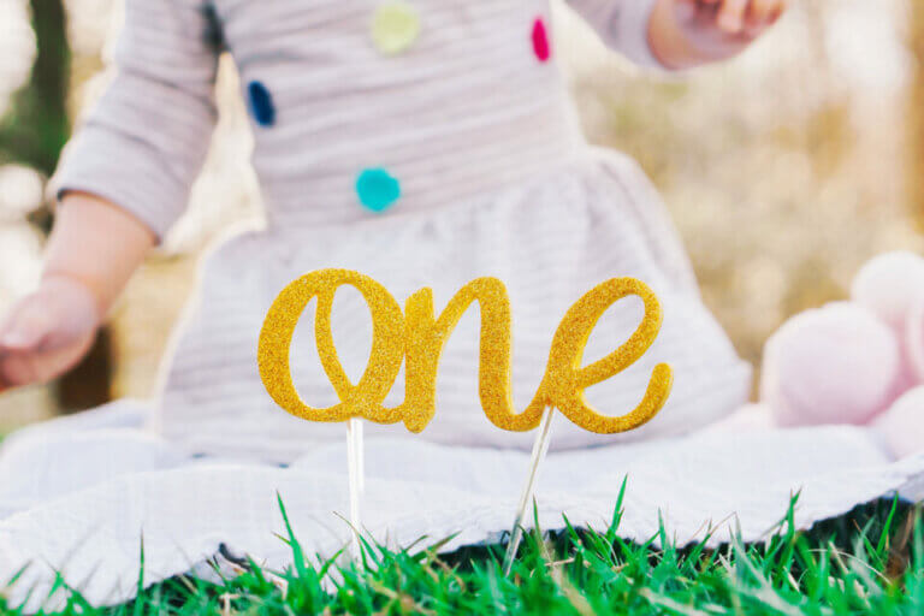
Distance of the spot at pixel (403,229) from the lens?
Approx. 80.2 cm
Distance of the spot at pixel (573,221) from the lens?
Approx. 79.9 cm
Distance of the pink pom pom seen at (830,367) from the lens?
Approx. 72.0 cm
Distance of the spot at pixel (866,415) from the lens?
Approx. 73.0 cm
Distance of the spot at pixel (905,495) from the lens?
Approx. 62.2 cm
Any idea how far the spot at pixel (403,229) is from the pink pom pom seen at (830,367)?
Approx. 25.0 cm
